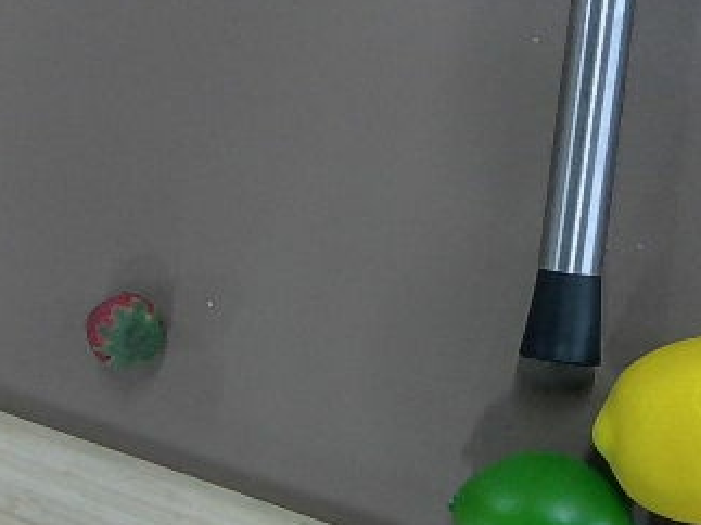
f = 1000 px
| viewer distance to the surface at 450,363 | 0.419 meters. |
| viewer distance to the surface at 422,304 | 0.423 meters. |
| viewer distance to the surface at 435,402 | 0.421 meters. |
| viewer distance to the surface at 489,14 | 0.413 meters. |
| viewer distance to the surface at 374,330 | 0.431 meters. |
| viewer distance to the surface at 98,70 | 0.475 meters. |
